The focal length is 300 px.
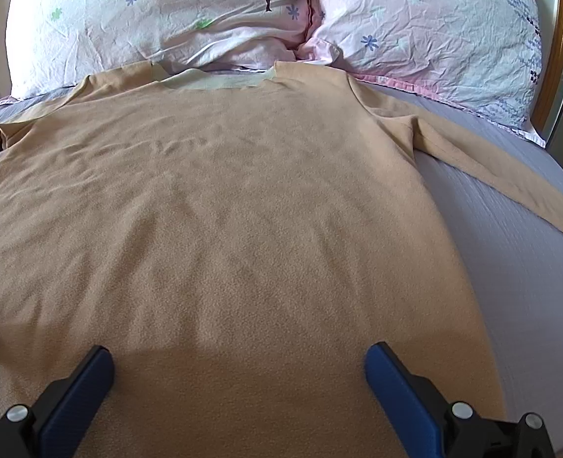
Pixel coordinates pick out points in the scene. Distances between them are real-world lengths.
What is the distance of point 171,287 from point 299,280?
58mm

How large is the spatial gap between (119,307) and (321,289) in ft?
0.30

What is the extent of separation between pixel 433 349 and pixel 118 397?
130 millimetres

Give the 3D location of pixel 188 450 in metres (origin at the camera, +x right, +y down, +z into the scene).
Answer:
(-0.029, 0.073, 0.078)

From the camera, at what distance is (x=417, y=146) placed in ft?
0.85

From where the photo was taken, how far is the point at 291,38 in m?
0.40

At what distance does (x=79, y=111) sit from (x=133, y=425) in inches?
12.98

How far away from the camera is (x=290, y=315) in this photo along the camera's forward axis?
0.12 metres

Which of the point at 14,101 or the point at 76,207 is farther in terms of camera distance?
the point at 14,101

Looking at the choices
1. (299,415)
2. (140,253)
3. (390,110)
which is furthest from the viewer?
(390,110)

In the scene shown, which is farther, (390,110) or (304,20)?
(304,20)

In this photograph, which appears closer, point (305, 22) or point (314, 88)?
point (314, 88)

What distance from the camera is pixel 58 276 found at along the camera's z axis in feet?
0.40

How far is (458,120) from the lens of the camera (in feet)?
1.25

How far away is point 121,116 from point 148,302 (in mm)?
227

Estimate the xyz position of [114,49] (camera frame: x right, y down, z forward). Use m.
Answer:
(-0.227, -0.271, 0.334)

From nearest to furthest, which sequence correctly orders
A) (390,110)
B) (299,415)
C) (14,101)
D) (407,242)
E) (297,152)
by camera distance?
(299,415)
(407,242)
(297,152)
(390,110)
(14,101)

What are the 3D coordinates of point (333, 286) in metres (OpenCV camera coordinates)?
(0.024, 0.026, 0.135)

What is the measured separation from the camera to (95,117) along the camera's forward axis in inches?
10.15

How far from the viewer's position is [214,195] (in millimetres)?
175

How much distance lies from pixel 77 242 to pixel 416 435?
0.578 feet

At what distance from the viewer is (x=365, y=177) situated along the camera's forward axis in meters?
0.20

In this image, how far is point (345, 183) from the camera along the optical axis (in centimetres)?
19.5
